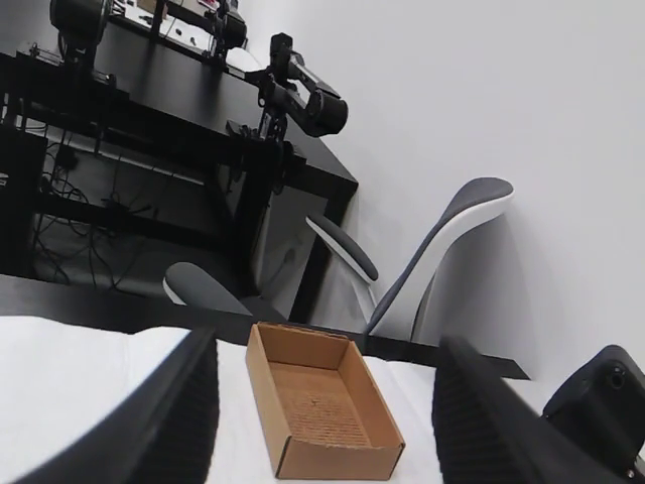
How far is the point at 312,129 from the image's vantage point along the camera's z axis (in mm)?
977

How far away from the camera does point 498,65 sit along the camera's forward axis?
83.5 centimetres

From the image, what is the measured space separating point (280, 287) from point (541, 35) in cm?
79.0

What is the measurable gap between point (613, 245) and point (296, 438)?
471 millimetres

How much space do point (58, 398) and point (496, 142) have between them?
0.70m

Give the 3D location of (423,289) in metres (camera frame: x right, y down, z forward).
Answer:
(0.132, 0.091, 0.652)

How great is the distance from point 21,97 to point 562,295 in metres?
0.89

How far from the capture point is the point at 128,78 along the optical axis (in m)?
1.01

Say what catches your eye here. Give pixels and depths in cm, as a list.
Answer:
- box (303,444): 37.6 cm

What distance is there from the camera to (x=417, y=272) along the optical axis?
2.122 feet

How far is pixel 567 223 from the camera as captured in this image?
2.263 feet

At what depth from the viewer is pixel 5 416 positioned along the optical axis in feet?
1.18

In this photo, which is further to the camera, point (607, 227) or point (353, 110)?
point (353, 110)

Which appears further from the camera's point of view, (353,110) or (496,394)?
(353,110)

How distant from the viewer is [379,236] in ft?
3.40

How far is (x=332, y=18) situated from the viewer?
1387 mm

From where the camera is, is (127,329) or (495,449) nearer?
(495,449)

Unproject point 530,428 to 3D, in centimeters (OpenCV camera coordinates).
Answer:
(3.4, 3.4, 8.3)
